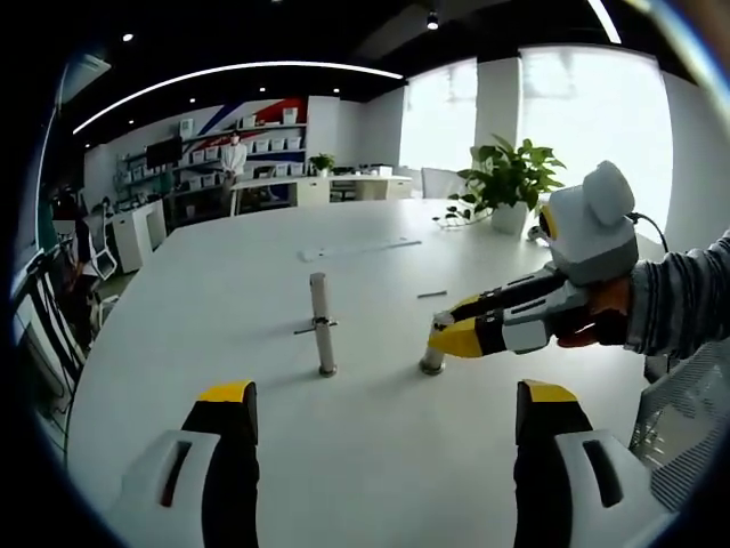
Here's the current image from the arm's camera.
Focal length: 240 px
Estimate depth: the point at 295,223. Roughly is fine. -> The range from the camera to the point at 295,223 is 73 centimetres.
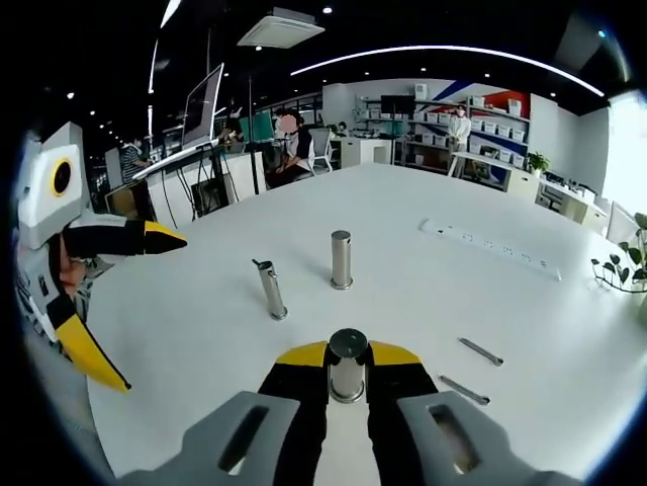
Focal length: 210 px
Estimate depth: the point at 455,327. Roughly is fine. -> The range from the camera to the point at 455,327 is 18 centimetres.
